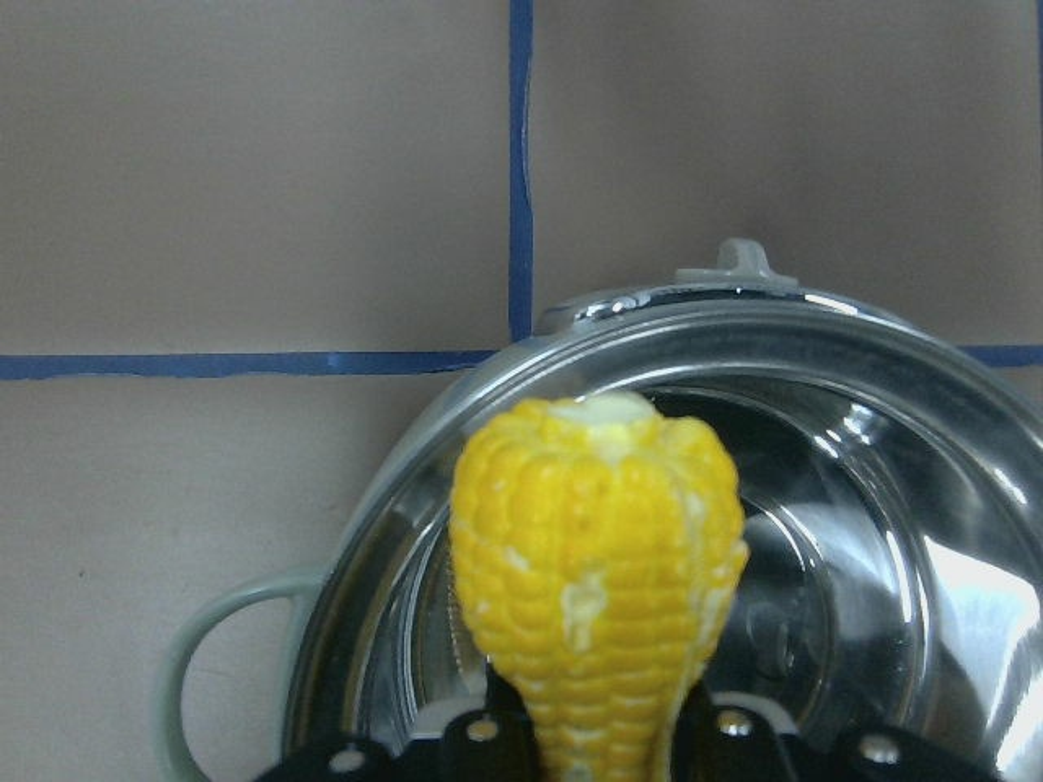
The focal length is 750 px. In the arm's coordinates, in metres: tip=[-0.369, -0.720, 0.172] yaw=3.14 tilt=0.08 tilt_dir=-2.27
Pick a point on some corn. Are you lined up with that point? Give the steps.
Corn: pixel (598, 549)
Spot straight below the gripper: (584, 664)
Offset right in the image ~ -0.002 m
Offset up in the image ~ 0.034 m
Image right, in the arm's axes = (cos(yaw), sin(yaw)) = (cos(3.14), sin(3.14)) = (-1.000, 0.002)
Image up, in the arm's axes = (-sin(yaw), cos(yaw)) = (-0.002, -1.000)
Move = offset right * image right + offset up * image up = -0.002 * (-1.000, 0.002) + 0.034 * (-0.002, -1.000) = (0.002, -0.034) m
Goal = tip + move = (-0.369, -0.720) + (0.002, -0.034) = (-0.367, -0.754) m
Distance to move = sqrt(0.002**2 + (-0.034)**2) = 0.034 m
Lined up (within 0.02 m)? 0.034 >= 0.02, so no
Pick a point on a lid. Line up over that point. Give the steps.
Lid: pixel (827, 639)
Spot straight below the gripper: (584, 664)
Offset right in the image ~ 0.101 m
Offset up in the image ~ -0.038 m, ignoring height (the point only appears above the landing spot because of the viewpoint)
Image right, in the arm's axes = (cos(yaw), sin(yaw)) = (cos(3.14), sin(3.14)) = (-1.000, 0.002)
Image up, in the arm's axes = (-sin(yaw), cos(yaw)) = (-0.002, -1.000)
Move = offset right * image right + offset up * image up = 0.101 * (-1.000, 0.002) + (-0.038) * (-0.002, -1.000) = (-0.101, 0.038) m
Goal = tip + move = (-0.369, -0.720) + (-0.101, 0.038) = (-0.470, -0.682) m
Distance to move = sqrt((-0.101)**2 + 0.038**2) = 0.108 m
Lined up already (within 0.02 m)? 0.108 >= 0.02, so no
